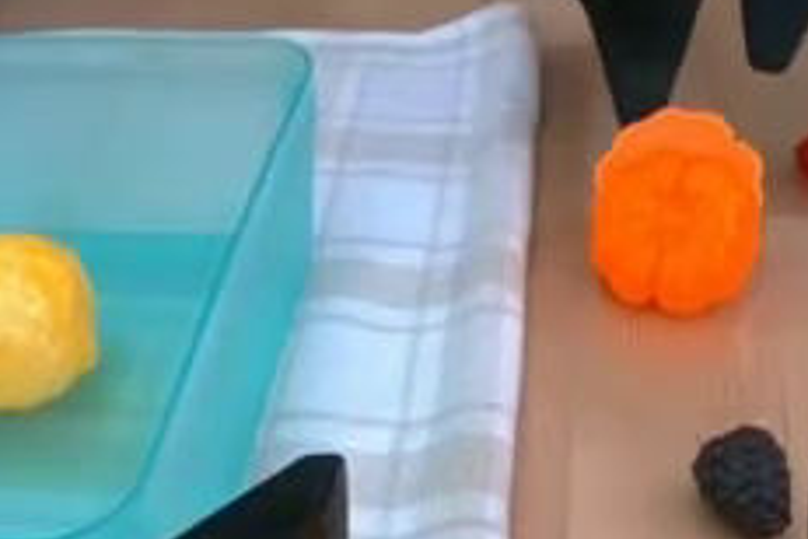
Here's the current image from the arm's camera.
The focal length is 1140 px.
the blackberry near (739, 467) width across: 2.1 cm
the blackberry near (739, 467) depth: 27.2 cm
